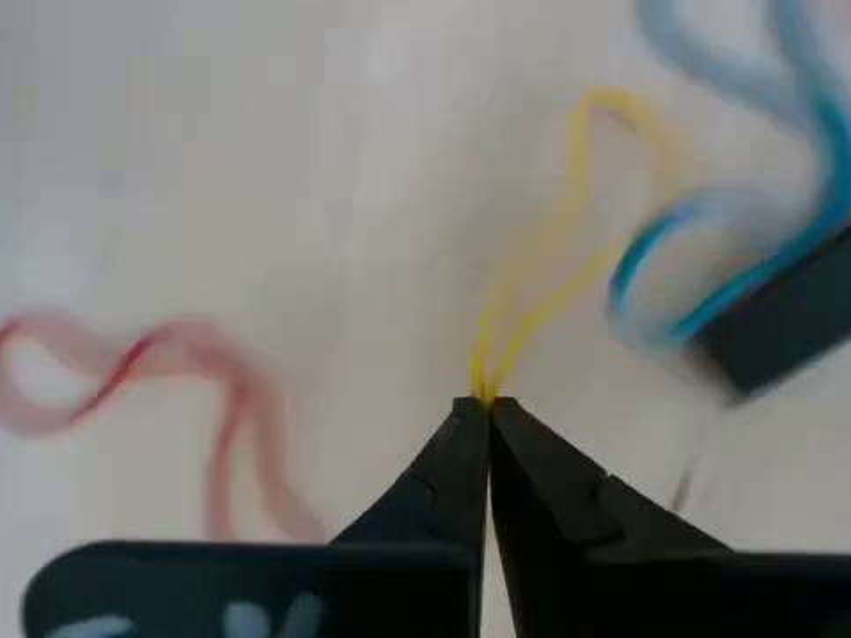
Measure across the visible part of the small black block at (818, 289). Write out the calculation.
Physical span ≈ 2.0 cm
Endpoints: (800, 262), (850, 338)
Apparent span = √((850 − 800)² + (338 − 262)²) = 91 px
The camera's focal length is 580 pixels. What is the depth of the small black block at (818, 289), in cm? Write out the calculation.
Depth = focal length × physical span ÷ apparent span = 580 × 2.0 ÷ 91 = 12.7 cm
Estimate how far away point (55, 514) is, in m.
0.170
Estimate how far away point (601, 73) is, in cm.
13.7
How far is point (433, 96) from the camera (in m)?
0.141
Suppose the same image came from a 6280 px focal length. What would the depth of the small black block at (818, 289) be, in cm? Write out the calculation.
Depth = focal length × physical span ÷ apparent span = 6280 × 2.0 ÷ 91 = 138.0 cm
